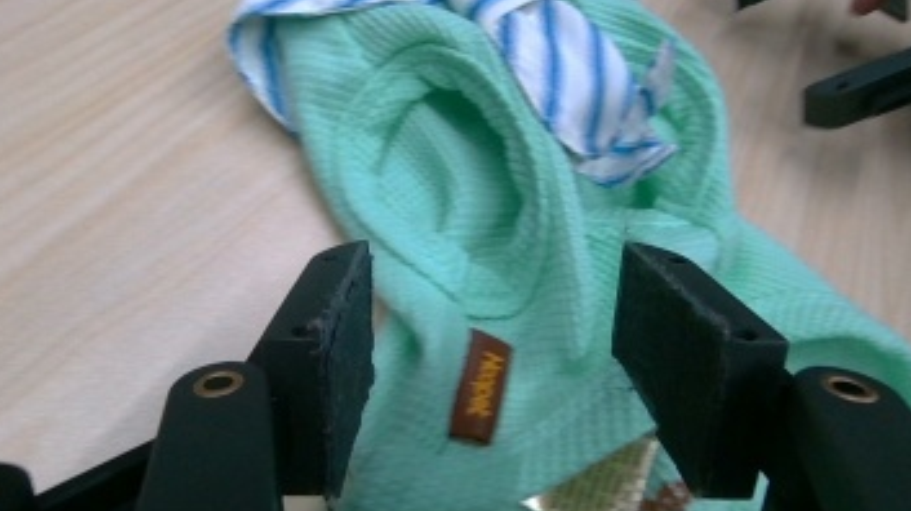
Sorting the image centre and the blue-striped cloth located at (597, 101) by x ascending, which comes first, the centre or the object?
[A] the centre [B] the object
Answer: A
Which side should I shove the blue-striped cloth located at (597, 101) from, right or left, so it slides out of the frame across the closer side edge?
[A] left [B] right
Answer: A
